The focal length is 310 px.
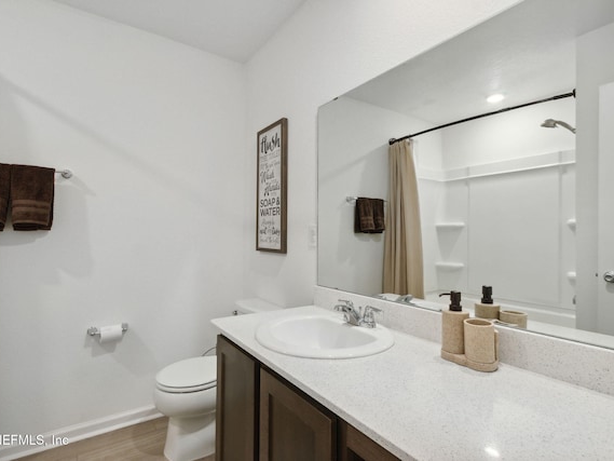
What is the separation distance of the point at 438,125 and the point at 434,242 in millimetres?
433

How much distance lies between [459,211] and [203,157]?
183 centimetres

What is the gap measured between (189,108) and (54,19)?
0.85 metres

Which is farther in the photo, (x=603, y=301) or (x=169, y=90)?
(x=169, y=90)

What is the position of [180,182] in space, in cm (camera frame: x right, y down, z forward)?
(-90, -34, 221)

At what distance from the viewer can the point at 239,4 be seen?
6.06 ft

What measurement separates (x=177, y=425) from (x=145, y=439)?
354mm

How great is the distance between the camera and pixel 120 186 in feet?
6.50

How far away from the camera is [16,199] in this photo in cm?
159

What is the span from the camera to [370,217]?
4.70 ft

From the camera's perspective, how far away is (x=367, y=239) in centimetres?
146

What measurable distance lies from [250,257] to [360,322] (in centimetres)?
132

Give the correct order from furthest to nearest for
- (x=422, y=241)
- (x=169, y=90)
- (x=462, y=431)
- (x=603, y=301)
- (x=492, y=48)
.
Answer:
(x=169, y=90) → (x=422, y=241) → (x=492, y=48) → (x=603, y=301) → (x=462, y=431)

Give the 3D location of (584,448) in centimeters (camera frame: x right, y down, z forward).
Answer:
(49, 38, 57)

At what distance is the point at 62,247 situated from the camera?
1.79 metres

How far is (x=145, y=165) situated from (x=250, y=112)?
35.1 inches

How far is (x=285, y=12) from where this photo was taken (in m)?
1.92

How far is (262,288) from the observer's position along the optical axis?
7.39 ft

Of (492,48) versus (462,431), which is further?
(492,48)

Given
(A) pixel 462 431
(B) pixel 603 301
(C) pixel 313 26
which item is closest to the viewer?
(A) pixel 462 431

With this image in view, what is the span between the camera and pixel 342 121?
158cm

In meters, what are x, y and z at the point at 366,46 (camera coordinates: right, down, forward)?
(0.27, -0.84, 1.45)

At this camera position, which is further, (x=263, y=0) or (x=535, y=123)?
(x=263, y=0)
